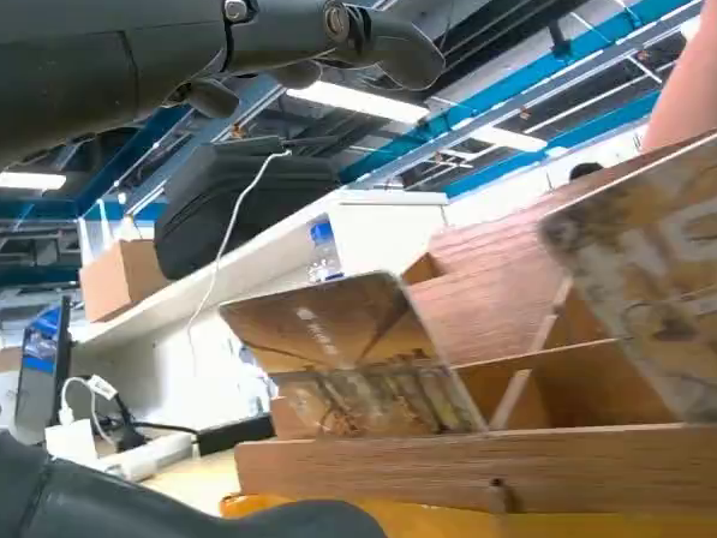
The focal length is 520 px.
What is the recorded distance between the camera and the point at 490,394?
144 mm

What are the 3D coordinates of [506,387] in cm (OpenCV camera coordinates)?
(3.8, 3.1, 14.2)

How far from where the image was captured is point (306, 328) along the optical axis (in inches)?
4.72

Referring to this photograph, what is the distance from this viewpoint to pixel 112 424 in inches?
26.22

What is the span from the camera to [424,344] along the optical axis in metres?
0.109

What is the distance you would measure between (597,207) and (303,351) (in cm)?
7.4

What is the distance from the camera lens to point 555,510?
111mm

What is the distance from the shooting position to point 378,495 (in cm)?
13.9

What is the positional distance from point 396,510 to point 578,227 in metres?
0.090

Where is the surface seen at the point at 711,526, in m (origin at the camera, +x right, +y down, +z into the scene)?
(0.058, 0.043, 0.093)

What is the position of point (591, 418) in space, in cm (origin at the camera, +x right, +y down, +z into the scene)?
(5.5, 3.6, 13.1)

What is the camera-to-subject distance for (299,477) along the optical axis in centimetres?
15.7

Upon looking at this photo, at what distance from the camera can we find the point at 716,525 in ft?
0.304

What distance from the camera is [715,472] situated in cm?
9.2
